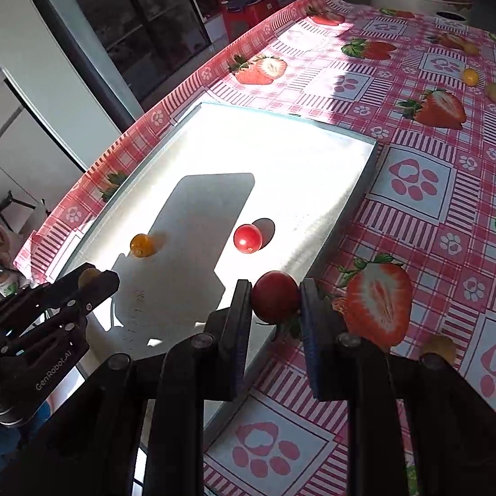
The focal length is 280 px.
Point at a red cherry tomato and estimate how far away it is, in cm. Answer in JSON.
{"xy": [247, 237], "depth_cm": 20.2}
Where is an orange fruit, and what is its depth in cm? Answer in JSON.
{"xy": [471, 77], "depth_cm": 25.6}
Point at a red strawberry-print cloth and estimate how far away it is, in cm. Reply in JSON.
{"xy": [428, 211], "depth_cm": 20.0}
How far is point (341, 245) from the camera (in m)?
0.204
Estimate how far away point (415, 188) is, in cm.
21.4
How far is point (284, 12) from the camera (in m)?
0.385
